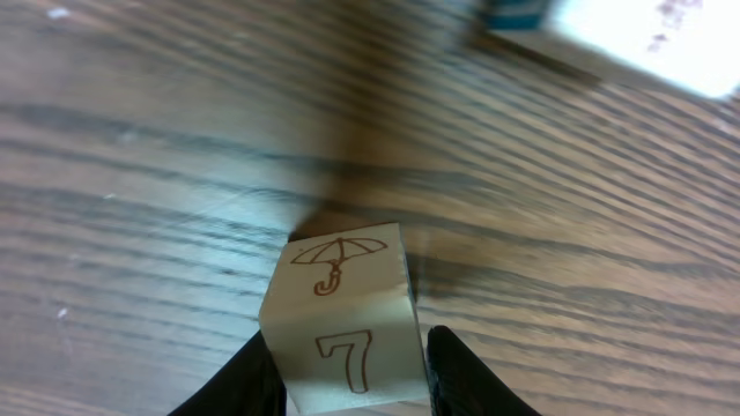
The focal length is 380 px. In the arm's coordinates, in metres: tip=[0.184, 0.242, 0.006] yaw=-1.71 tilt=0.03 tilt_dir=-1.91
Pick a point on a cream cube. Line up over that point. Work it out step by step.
Cream cube: at (345, 311)
Where the gripper would land: (365, 344)
Error right in the picture ≈ -0.005 m
Error up in the picture ≈ 0.022 m
Picture right, in the arm's axes = (cos(yaw), sin(yaw)) = (cos(-1.71), sin(-1.71)) = (-0.139, -0.990)
Picture up, in the arm's axes = (-sin(yaw), cos(yaw)) = (0.990, -0.139)
Move = error right × picture right + error up × picture up = -0.005 × (-0.139, -0.990) + 0.022 × (0.990, -0.139) = (0.022, 0.002) m
Target = tip + move = (0.184, 0.242) + (0.022, 0.002) = (0.206, 0.244) m
Length of the move = √(0.022² + 0.002²) = 0.022 m
Lined up already (within 0.02 m)? 0.022 ≥ 0.02, so no
